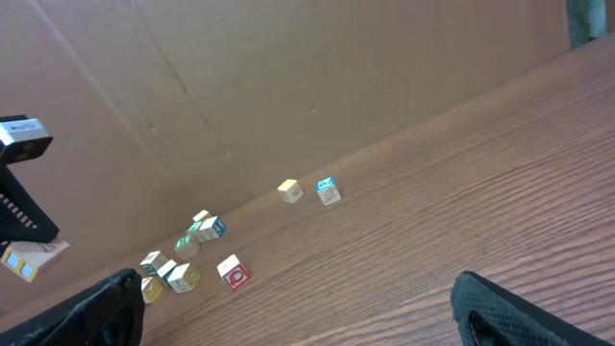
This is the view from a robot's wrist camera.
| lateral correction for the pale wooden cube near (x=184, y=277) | Left |
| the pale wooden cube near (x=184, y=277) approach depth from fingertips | 11 in |
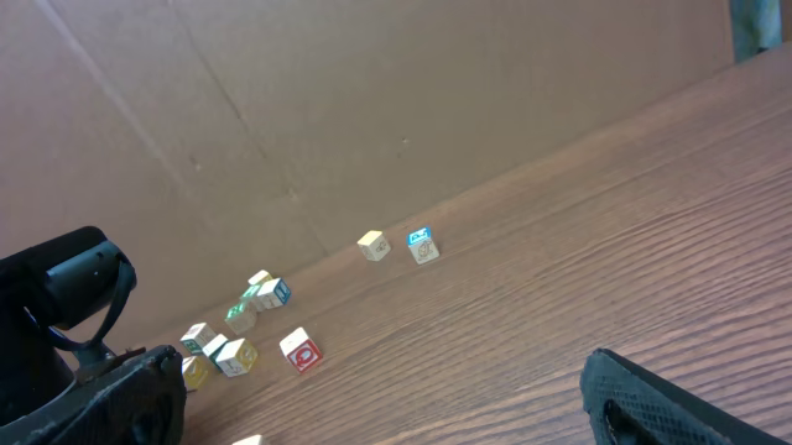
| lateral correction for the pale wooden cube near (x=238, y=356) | Left |
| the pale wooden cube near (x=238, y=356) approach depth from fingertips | 11 in |
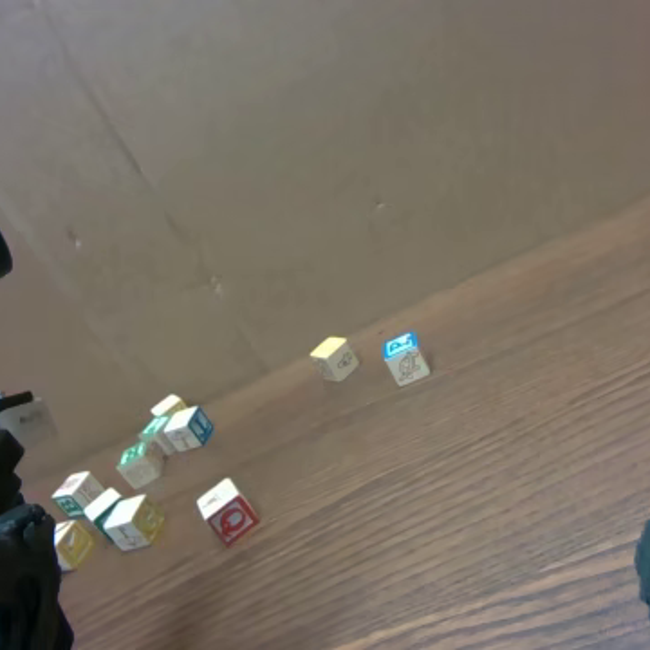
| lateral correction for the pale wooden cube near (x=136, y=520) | Left |
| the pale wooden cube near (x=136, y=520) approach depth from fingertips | 11 in |
